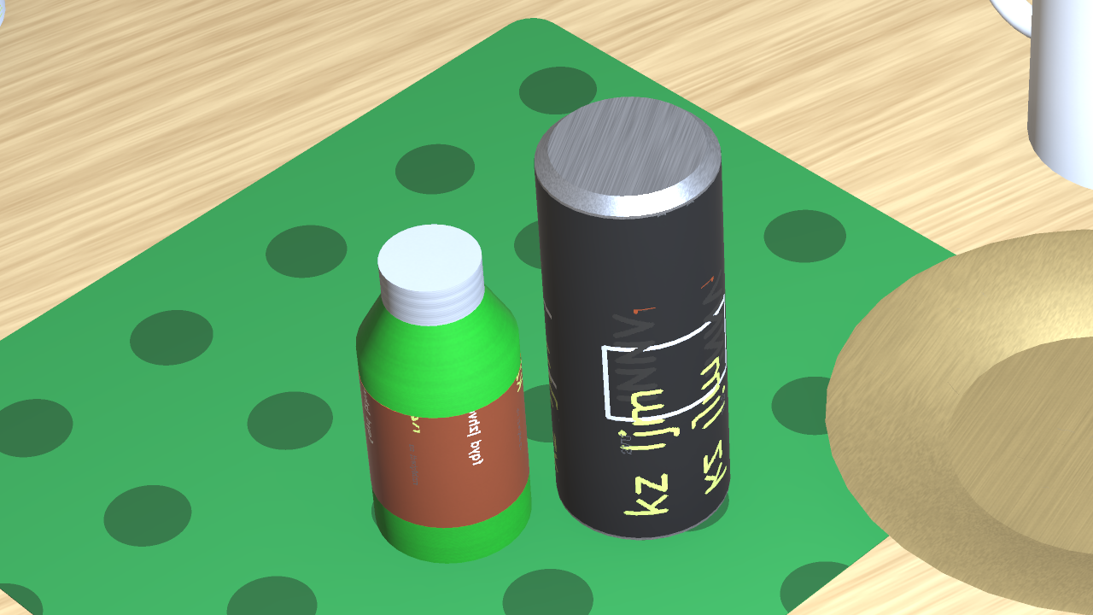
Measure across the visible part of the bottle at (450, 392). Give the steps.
True size: about 4.7 cm
Opposite edges: (362, 400), (523, 386)
Size in the image = sqrt((523 - 362)^2 + (400 - 386)^2) = 162 px
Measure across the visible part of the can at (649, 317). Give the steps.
True size: about 5.2 cm
Opposite edges: (545, 322), (725, 314)
Size in the image = sqrt((725 - 545)^2 + (322 - 314)^2) = 180 px
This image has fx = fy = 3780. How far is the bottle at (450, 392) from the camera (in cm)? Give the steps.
Distance = focal length * true size / size in the image = 3780 * 4.7 / 162 = 109.7 cm
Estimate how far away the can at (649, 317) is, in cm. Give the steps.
Distance = focal length * true size / size in the image = 3780 * 5.2 / 180 = 109.2 cm
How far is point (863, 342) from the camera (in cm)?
117.6
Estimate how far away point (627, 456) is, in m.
1.110
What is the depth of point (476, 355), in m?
1.090
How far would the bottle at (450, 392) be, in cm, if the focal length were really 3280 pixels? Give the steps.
Distance = focal length * true size / size in the image = 3280 * 4.7 / 162 = 95.2 cm
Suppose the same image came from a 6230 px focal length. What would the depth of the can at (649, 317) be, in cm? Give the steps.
Distance = focal length * true size / size in the image = 6230 * 5.2 / 180 = 180.0 cm
